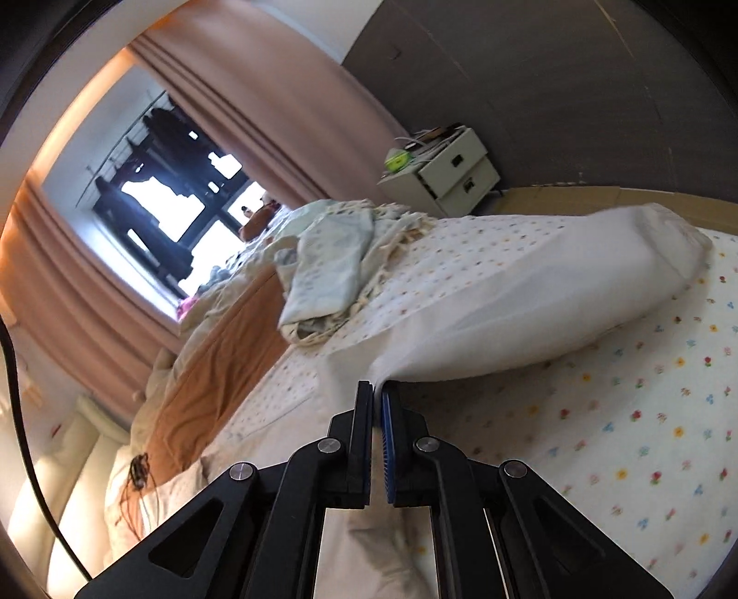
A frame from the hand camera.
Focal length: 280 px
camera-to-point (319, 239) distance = 25.9 in
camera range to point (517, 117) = 34.0 in
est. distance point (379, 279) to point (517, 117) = 41.1 in
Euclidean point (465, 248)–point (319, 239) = 15.0 in
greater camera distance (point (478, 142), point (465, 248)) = point (478, 142)
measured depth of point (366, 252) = 23.4 in
